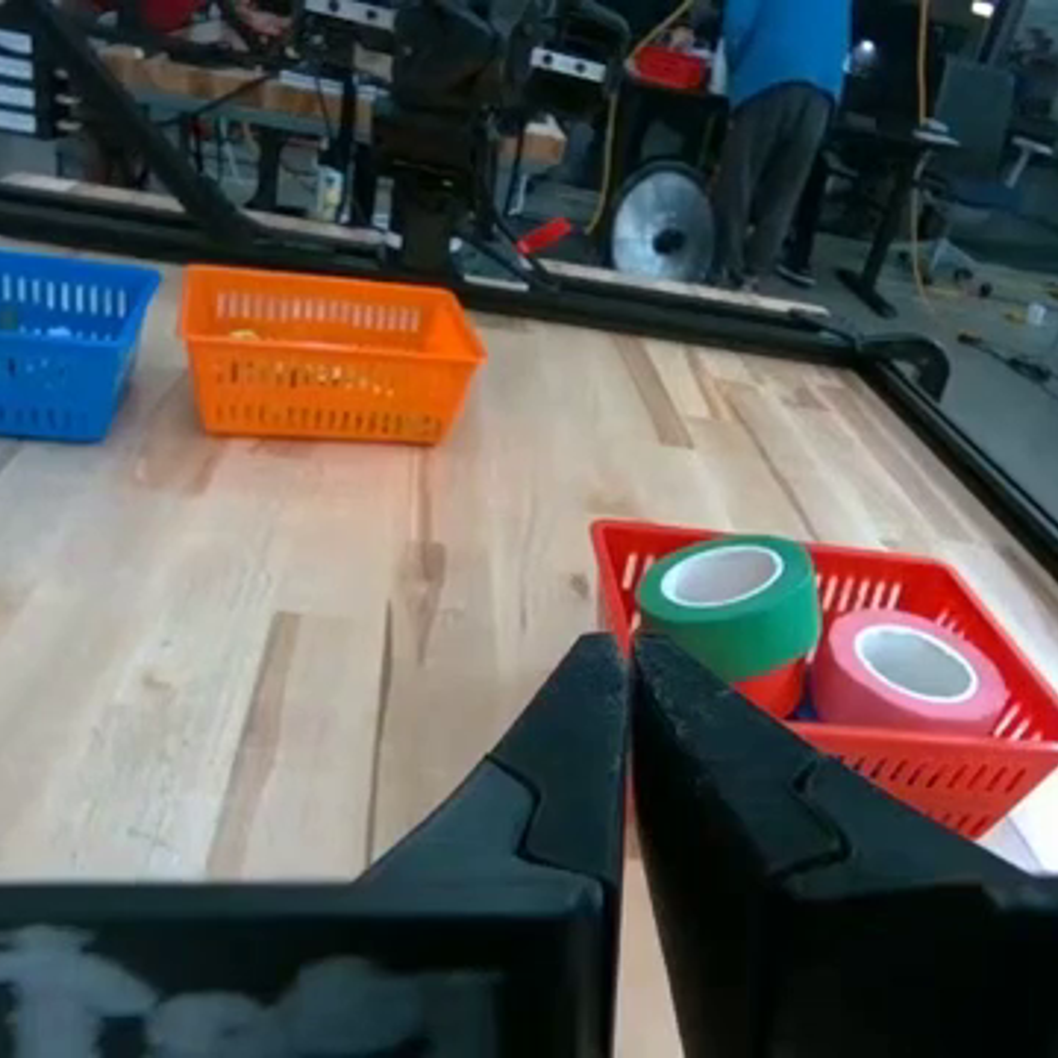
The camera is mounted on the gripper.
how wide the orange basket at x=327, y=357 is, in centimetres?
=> The orange basket at x=327, y=357: about 13.7 centimeters.
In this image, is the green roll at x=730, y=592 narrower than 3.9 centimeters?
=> no
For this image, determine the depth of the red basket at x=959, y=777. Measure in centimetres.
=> Roughly 30.3 centimeters from the viewpoint.
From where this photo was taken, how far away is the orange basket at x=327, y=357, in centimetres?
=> Around 46.6 centimeters.
